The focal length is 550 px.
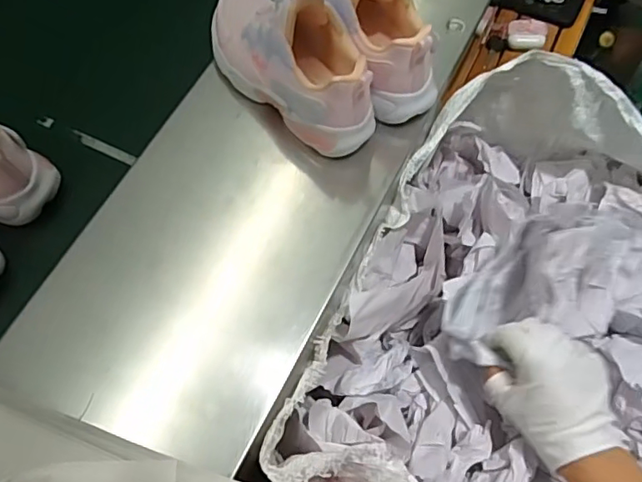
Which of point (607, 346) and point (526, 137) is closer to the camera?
point (607, 346)

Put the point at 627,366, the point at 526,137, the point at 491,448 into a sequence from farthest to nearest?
the point at 526,137, the point at 627,366, the point at 491,448

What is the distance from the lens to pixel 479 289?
0.496 meters

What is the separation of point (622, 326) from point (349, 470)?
1.134 feet

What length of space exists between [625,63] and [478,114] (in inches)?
25.57

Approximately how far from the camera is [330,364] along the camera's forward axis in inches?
22.02

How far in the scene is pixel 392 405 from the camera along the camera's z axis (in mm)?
500

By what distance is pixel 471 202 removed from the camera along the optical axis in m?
0.588

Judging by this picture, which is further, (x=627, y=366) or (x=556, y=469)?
(x=627, y=366)

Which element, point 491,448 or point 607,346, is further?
point 607,346

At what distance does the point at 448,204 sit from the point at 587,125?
15.9 centimetres

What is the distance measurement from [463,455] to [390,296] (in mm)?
159

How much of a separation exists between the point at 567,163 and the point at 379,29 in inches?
10.80

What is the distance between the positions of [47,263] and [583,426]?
478 mm

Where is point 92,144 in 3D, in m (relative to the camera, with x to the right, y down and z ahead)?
(-0.242, -0.100, 0.592)

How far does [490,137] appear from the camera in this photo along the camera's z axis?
2.247 ft

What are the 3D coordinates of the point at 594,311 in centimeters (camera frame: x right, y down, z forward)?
(26.5, 6.9, 52.4)

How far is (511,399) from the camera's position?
44.9 centimetres

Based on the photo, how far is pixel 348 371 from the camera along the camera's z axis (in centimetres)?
53.2

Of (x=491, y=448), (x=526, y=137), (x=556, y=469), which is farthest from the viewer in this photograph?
(x=526, y=137)

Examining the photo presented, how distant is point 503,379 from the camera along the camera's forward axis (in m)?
0.463

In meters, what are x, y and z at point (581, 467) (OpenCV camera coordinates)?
(0.203, 0.176, 0.411)

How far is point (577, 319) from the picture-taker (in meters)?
0.511
